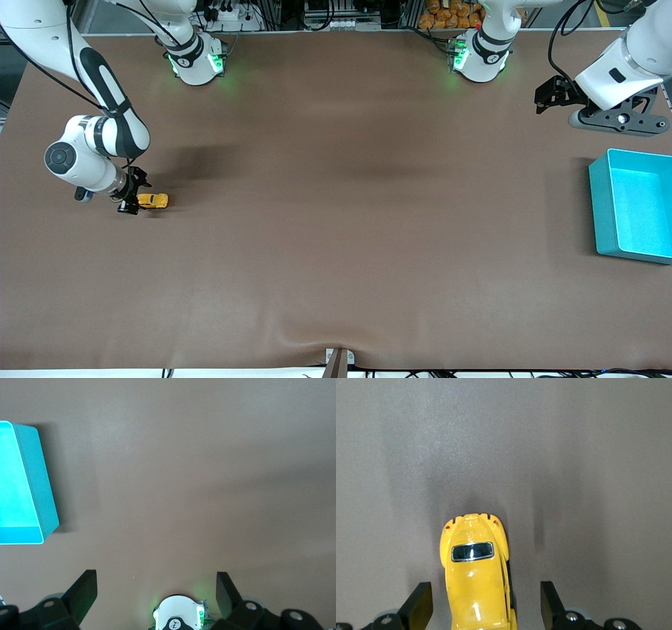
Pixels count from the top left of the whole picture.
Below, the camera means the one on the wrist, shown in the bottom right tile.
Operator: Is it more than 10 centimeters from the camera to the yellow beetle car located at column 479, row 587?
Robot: yep
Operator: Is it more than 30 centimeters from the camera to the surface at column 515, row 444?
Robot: nope
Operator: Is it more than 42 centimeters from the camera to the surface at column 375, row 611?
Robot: nope
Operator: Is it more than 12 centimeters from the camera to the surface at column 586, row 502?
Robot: yep
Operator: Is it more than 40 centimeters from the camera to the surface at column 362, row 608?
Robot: nope
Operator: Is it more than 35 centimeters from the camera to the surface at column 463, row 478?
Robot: nope
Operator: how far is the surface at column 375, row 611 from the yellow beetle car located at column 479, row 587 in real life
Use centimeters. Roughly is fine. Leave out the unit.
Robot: 9
